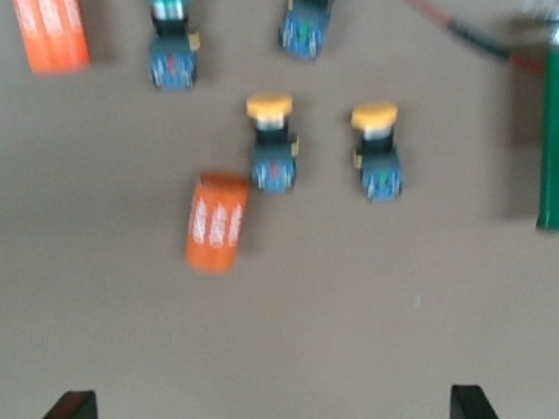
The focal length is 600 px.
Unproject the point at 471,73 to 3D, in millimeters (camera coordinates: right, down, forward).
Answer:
(166, -118, 500)

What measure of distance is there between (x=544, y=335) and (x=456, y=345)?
91mm

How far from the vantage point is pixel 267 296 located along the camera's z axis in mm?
599

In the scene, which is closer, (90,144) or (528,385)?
(90,144)

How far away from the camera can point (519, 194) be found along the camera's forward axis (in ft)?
1.784

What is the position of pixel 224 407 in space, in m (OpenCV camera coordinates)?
(-0.059, 0.212, 0.657)

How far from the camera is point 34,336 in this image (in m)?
0.627

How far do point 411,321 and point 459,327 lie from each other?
50 mm

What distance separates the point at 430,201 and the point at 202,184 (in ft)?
0.688

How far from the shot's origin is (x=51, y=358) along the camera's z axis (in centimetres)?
63.7

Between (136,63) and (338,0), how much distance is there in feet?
0.589

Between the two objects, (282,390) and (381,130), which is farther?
(282,390)

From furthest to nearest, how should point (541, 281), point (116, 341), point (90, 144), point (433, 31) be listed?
point (116, 341)
point (541, 281)
point (90, 144)
point (433, 31)

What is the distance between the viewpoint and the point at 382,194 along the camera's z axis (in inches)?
20.43

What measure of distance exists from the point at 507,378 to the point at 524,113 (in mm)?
289

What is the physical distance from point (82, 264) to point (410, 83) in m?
0.353

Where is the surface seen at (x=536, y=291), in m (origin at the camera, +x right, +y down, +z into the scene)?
(0.256, 0.082, 0.584)

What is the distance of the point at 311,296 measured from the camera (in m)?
0.597

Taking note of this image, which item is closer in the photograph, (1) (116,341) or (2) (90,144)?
(2) (90,144)

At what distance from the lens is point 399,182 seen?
51.4cm

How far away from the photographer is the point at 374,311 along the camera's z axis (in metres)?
0.601

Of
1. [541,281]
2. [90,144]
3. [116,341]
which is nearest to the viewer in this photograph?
[90,144]

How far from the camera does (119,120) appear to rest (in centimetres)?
53.3
